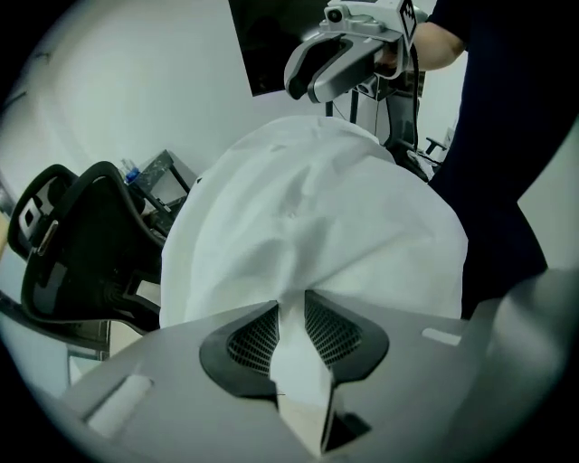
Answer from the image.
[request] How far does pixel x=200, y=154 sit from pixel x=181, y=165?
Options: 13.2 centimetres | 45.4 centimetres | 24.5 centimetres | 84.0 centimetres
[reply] 24.5 centimetres
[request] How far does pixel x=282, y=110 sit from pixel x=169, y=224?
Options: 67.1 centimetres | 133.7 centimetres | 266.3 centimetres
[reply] 133.7 centimetres
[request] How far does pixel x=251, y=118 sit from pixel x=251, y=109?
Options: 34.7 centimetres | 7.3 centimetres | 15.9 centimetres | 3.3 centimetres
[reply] 7.3 centimetres
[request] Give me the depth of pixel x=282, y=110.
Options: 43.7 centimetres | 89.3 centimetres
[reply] 89.3 centimetres
